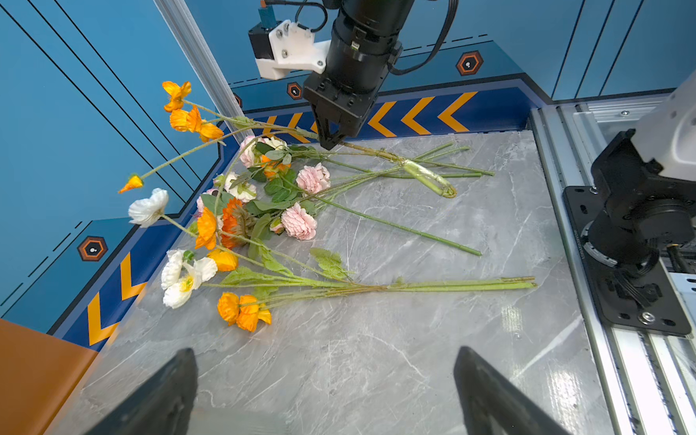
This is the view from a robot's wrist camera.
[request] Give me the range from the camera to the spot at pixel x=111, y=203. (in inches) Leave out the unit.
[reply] 18.9
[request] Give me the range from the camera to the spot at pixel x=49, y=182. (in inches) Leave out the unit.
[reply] 15.5
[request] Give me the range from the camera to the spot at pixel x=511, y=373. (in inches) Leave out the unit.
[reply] 12.6
